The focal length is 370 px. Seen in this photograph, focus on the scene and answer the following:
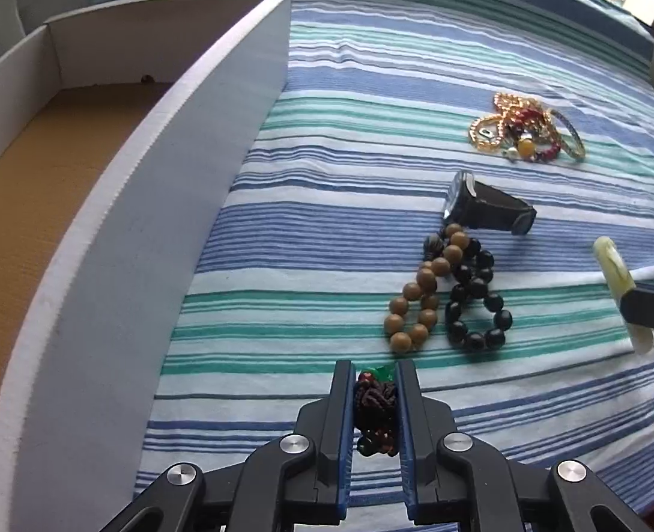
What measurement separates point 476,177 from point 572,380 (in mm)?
176

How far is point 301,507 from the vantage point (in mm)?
62

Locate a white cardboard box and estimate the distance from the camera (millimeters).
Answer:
[93, 216], 115 millimeters

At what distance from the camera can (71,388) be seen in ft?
0.335

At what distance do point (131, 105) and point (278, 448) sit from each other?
13.93 inches

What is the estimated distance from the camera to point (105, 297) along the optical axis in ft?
0.405

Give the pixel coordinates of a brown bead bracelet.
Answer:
(423, 300)

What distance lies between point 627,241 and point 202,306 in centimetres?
35.3

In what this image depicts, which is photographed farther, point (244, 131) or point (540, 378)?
point (244, 131)

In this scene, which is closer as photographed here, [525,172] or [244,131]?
[244,131]

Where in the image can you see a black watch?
(489, 210)

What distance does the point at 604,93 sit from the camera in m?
0.440

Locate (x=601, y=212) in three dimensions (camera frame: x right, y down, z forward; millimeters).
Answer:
(254, -53, 274)

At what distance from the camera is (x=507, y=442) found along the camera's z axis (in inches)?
6.65

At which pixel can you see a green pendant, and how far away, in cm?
[375,402], 10.4 cm

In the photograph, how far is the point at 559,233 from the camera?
254 millimetres

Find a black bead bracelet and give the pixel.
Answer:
(474,306)

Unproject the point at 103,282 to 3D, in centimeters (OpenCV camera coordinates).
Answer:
(-8.4, 0.6, 12.1)

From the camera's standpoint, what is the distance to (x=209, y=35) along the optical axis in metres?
0.282

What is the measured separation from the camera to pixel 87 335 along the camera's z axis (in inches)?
4.47

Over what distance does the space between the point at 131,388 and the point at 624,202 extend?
0.439m

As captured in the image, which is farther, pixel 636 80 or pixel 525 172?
pixel 636 80
